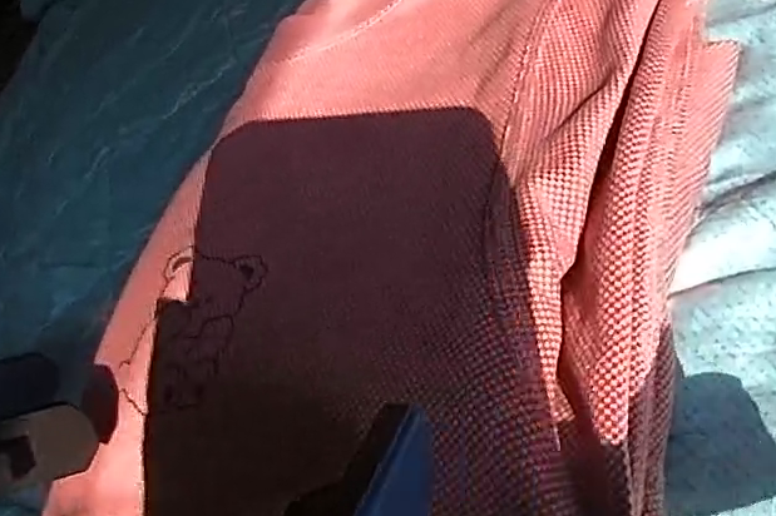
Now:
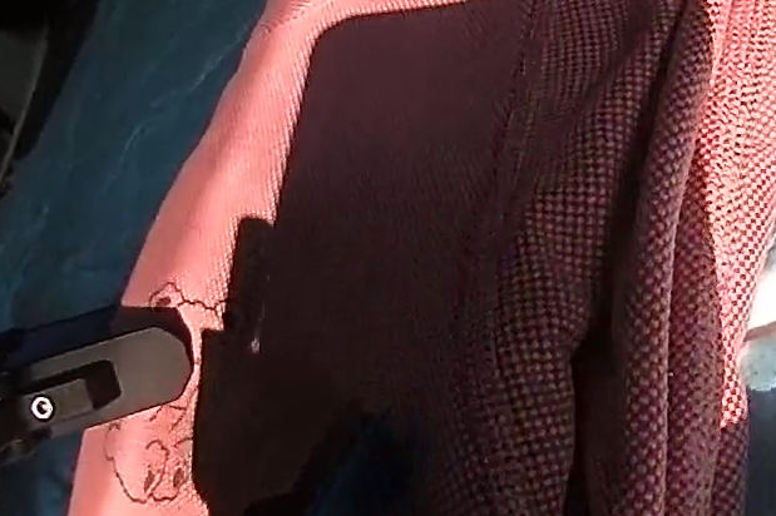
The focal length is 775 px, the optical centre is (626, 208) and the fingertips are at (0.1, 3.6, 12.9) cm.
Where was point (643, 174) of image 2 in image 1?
[605, 190]
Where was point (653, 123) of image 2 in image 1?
[612, 155]
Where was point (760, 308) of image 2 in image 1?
[680, 276]
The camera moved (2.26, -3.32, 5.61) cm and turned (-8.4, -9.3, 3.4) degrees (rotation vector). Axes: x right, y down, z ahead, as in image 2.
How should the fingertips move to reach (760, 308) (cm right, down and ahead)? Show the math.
Match in image 1: (680, 276)
Lens distortion: small
Without the rotation = (680, 276) rotated by (8.4, 9.3, -3.4) degrees = (810, 155)
Shift in y = 155 - 308 = -153 px
Pixels from centre = 155 - 208 = -53 px
Depth = (focal length * move down - pixels from centre * move ahead) / shift = (775 * (-3.32) - (-53) * 5.61) / (-153) = (-2573 - (-297.33)) / (-153) = -2275.67 / (-153) = 14.9 cm
Right of the camera = (x - centre x) * depth / focal length = (760 - 626) * 14.9 / 775 = 2.6 cm
Down from the camera = (y - centre y) * depth / focal length = (308 - 208) * 14.9 / 775 = 1.9 cm
From the fingertips = (right, down, depth) - fingertips = (2.6, 1.9, 14.9) - (0.1, 3.6, 12.9) = (2.5, -1.7, 2.0) cm
Between the fingers? no
